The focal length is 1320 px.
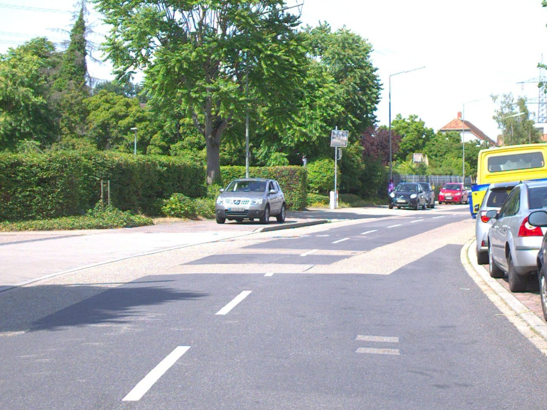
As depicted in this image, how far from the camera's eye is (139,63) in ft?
184

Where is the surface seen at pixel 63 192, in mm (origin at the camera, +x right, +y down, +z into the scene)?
(-6518, -371, 41080)

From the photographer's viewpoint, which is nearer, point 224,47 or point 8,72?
point 224,47

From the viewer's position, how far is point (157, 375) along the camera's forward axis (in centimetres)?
988

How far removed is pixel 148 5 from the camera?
176ft

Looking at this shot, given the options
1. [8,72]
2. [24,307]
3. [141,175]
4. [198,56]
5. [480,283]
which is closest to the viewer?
[24,307]

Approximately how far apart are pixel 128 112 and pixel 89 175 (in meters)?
36.6

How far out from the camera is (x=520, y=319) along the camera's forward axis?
14318 mm

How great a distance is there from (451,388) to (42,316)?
599 centimetres

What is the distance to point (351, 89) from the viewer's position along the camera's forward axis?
247 ft

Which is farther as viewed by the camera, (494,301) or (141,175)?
(141,175)

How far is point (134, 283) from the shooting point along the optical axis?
18337 millimetres

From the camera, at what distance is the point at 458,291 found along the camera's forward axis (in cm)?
1722

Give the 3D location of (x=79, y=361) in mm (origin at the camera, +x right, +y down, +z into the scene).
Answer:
(-1560, 1255, 10658)

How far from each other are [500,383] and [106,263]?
14.1 metres

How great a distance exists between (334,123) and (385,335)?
6163 cm

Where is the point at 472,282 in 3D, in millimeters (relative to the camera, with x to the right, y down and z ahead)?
(2807, 1092, 18631)

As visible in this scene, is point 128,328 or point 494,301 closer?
point 128,328

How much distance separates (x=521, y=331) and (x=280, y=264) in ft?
32.2

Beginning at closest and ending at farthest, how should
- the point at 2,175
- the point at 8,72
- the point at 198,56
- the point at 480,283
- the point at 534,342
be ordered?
1. the point at 534,342
2. the point at 480,283
3. the point at 2,175
4. the point at 198,56
5. the point at 8,72

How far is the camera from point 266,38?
53.1 m

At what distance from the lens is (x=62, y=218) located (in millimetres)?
39920

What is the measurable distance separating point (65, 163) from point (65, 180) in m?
0.53
